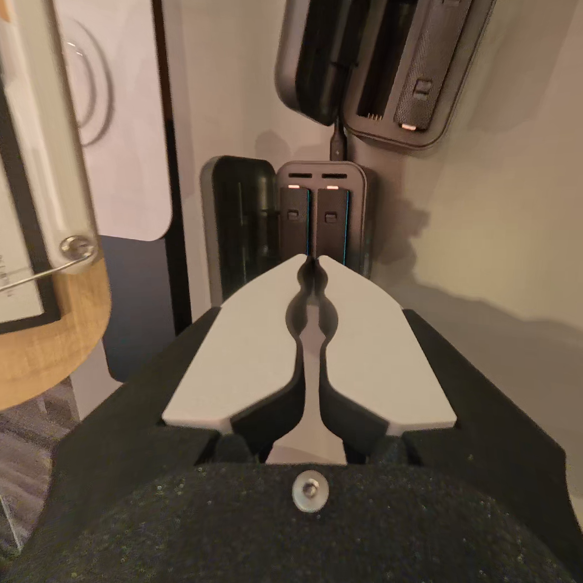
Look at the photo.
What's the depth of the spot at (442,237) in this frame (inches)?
7.0

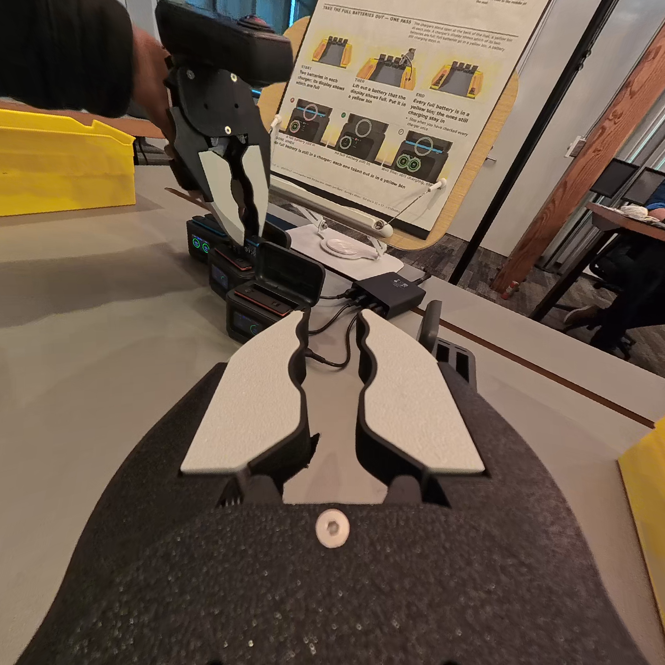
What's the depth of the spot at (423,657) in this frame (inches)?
1.5

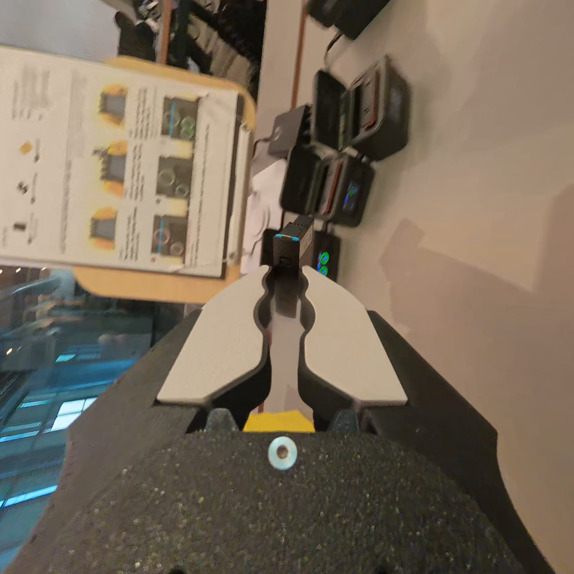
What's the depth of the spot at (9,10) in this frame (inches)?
118.4

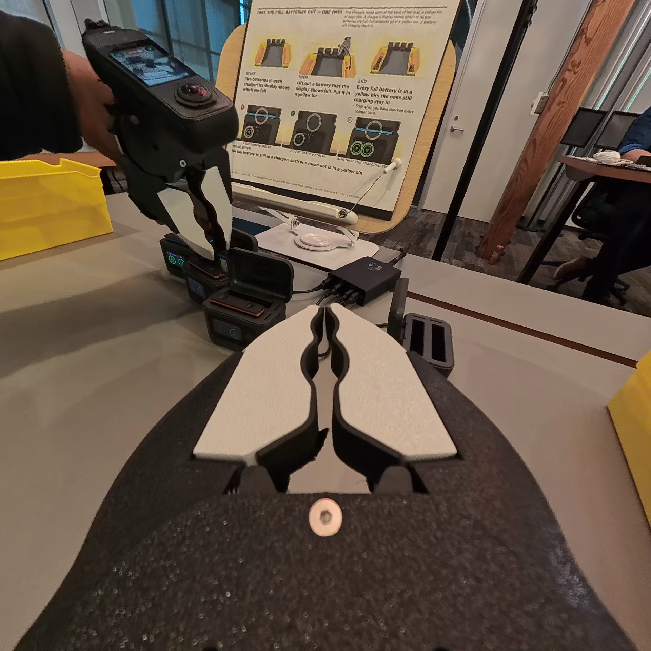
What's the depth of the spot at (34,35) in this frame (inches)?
7.3

